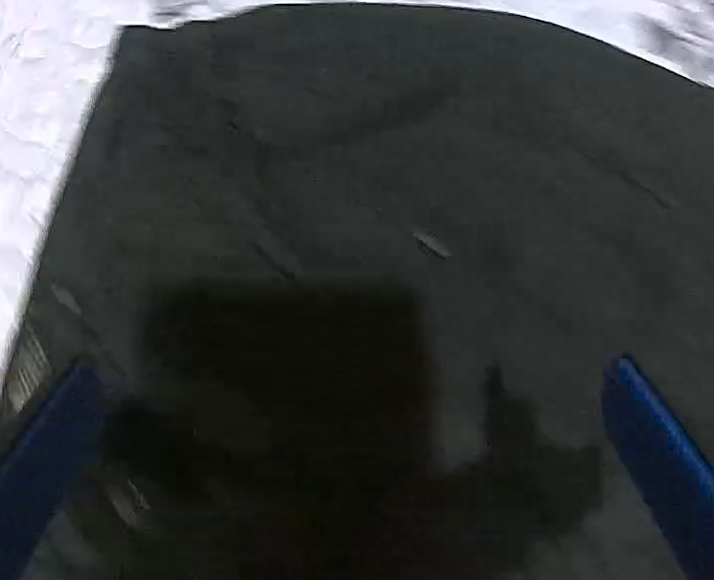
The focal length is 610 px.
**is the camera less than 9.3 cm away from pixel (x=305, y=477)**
no

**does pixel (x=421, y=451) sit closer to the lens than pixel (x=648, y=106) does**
yes

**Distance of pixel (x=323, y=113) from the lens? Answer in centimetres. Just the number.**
22.8

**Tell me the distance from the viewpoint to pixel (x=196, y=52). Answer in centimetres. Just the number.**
22.9

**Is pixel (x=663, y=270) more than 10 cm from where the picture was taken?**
yes

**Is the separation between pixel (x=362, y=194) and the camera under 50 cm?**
yes

